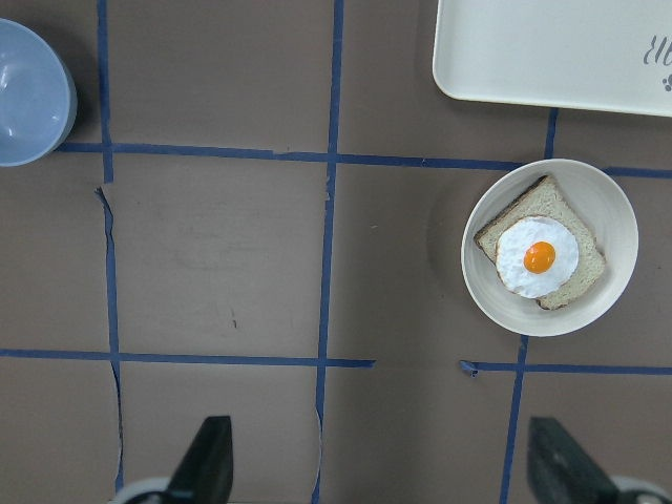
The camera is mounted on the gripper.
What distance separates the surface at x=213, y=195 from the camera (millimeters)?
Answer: Roughly 536 mm.
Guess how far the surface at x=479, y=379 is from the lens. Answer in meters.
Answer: Its depth is about 0.591 m.
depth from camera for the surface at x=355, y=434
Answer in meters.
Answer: Close to 0.598 m.
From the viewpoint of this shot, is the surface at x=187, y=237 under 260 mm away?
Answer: no
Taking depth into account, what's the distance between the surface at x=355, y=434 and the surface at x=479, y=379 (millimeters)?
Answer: 166 mm or so.
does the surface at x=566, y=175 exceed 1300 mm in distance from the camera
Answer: no
